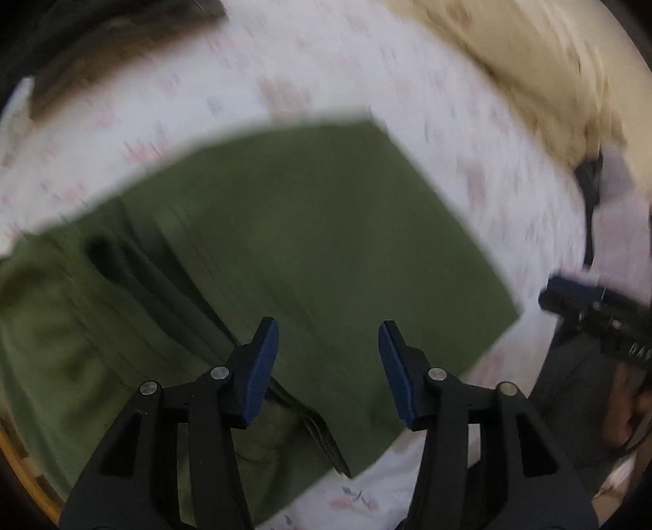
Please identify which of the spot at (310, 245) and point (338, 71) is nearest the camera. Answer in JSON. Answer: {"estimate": "spot at (310, 245)"}
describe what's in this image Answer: A gripper with blue-tipped fingers is over a folded dark green garment or cloth on a white floral-patterned fabric, with other cloth items and part of another black device around the edges.
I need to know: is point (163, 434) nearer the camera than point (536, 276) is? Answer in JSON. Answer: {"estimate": true}
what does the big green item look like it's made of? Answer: Fabric
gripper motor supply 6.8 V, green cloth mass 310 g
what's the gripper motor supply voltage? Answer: 6.8 V
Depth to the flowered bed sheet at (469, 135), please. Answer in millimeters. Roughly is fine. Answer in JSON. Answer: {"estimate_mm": 271}
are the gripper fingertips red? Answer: No, they're blue.
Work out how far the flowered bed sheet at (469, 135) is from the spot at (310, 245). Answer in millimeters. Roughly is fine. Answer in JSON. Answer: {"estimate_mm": 282}
